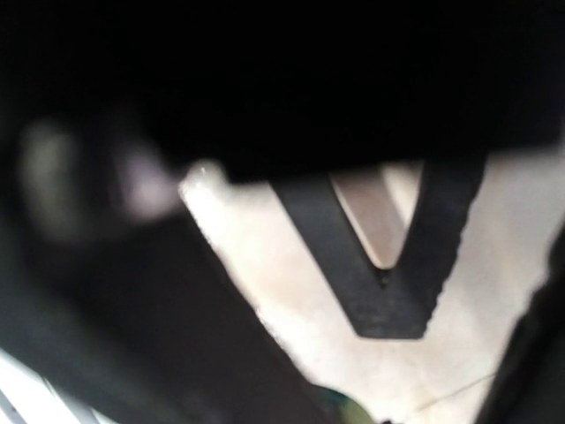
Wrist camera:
Q: If I'm looking through this camera, how far away is point (410, 411)? Answer in a sentence.
A: From the lens, point (410, 411) is about 14.3 cm away.
Q: What distance is point (361, 230) from the camera at? Answer in a sentence.
A: The camera depth at point (361, 230) is 12.8 cm.
Q: What's the depth to point (520, 329)? Answer in a sentence.
A: The distance between the lens and point (520, 329) is 13.4 cm.
